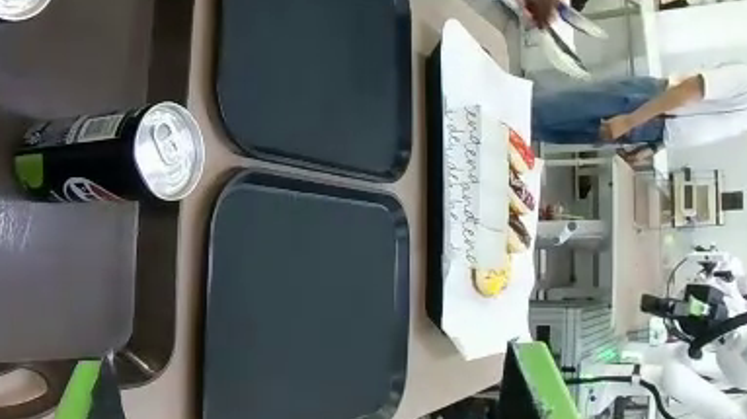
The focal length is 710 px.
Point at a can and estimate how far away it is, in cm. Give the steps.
Pixel: (143, 154)
Edges: (109, 114), (109, 199)
Apparent size = 199 - 114 = 85 px
True size: about 4.6 cm
Depth = focal length * true size / apparent size = 710 * 4.6 / 85 = 38.4 cm
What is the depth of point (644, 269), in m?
2.766
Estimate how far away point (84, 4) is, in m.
0.476
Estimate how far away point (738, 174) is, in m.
4.041
